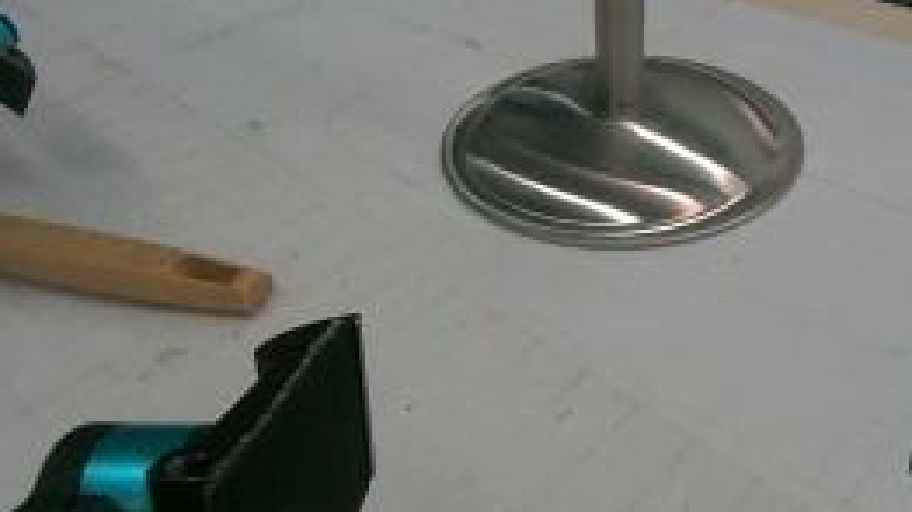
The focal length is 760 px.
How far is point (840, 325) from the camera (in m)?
0.231
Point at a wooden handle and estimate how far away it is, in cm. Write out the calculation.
Pixel: (53, 252)
Edges: (96, 290), (107, 235)
Span in pixels = √((107 − 96)² + (290 − 235)²) = 56 px
Real span ≈ 1.9 cm
Depth = focal length × real span ÷ span in pixels = 760 × 1.9 ÷ 56 = 25.8 cm
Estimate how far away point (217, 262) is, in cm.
25.0
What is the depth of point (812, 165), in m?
0.294
